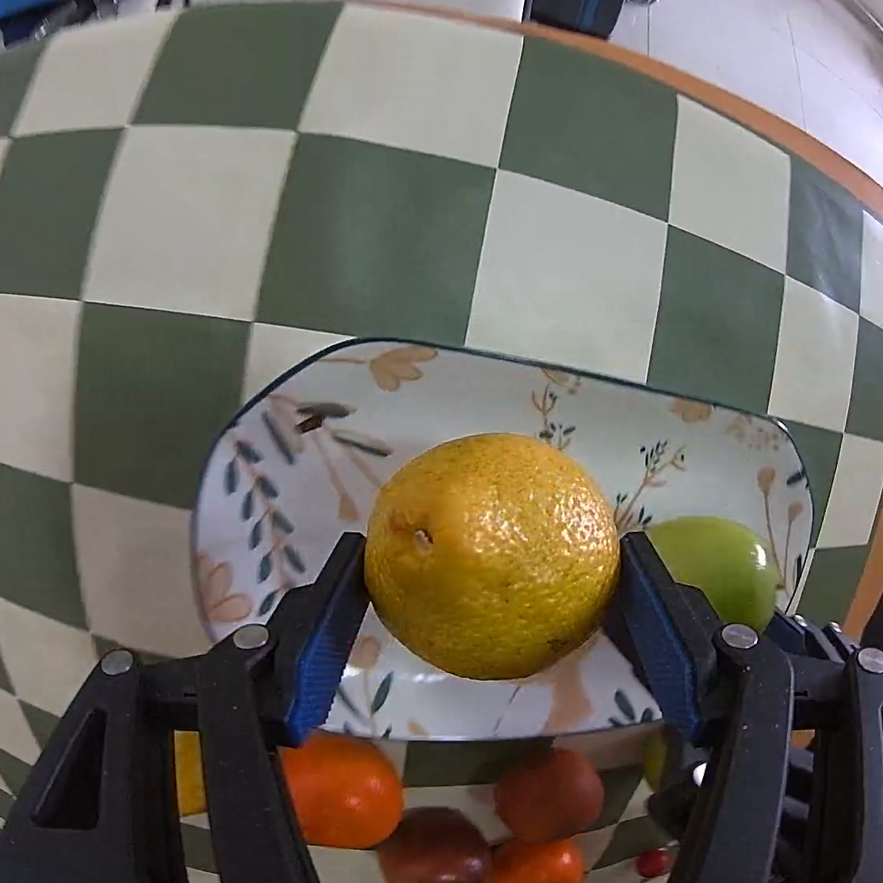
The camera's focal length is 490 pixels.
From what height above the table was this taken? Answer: 17.8 cm
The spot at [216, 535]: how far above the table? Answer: 2.5 cm
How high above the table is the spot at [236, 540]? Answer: 2.0 cm
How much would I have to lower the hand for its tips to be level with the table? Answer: 5.8 cm
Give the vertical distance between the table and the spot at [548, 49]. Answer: 0.0 cm
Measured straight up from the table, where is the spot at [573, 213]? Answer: 0.0 cm
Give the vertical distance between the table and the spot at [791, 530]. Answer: 2.3 cm
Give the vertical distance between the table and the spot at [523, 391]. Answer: 2.1 cm
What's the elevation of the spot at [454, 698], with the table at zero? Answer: 1.6 cm
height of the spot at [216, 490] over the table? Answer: 2.6 cm
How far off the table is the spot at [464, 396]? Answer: 1.8 cm
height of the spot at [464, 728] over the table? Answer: 2.5 cm
